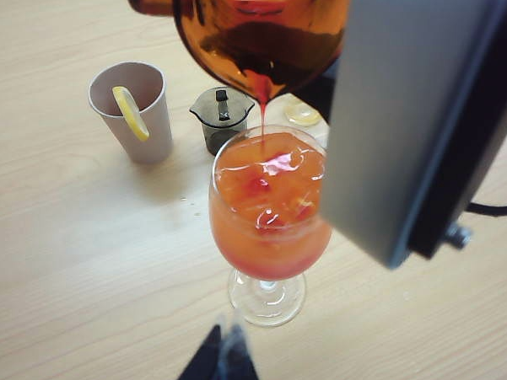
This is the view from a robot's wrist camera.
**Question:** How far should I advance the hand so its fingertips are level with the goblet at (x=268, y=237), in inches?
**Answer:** Looks like 3.4 in.

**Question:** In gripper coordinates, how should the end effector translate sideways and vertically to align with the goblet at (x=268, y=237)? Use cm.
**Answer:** It's 1.2 cm right and 3.1 cm down in the gripper's frame.

